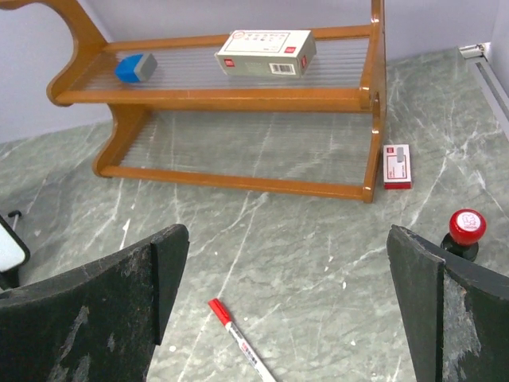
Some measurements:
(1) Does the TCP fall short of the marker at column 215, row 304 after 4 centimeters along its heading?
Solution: Yes.
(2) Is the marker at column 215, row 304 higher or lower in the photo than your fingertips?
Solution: Lower.
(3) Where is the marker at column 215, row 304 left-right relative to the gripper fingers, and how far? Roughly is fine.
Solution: 0.10 meters left.
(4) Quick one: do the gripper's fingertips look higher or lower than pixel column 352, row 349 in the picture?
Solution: Higher.
